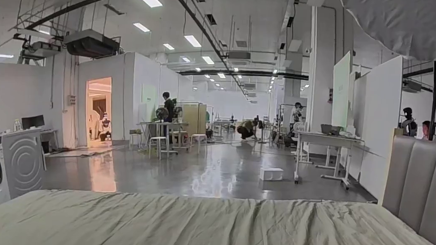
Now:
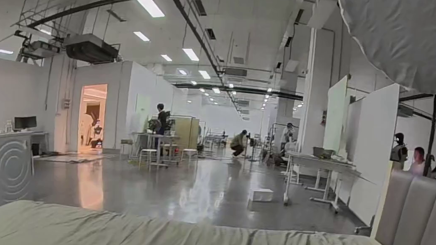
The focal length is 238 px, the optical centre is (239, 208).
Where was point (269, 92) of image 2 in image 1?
[274, 74]
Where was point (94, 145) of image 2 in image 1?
[103, 138]
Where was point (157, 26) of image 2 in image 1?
[156, 16]
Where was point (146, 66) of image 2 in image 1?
[149, 57]
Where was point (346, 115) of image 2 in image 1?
[352, 91]
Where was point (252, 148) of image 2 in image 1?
[261, 130]
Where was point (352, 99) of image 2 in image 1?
[357, 75]
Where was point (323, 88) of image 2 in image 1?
[328, 66]
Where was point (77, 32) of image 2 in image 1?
[76, 29]
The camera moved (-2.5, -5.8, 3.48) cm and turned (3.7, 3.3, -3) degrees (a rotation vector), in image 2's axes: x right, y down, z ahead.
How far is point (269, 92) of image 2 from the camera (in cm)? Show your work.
In image 1: (274, 74)
Lens distortion: too large to triangulate
Depth: about 686.8 cm
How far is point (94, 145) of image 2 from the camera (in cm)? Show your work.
In image 1: (103, 138)
Lens distortion: too large to triangulate
Depth: about 656.1 cm
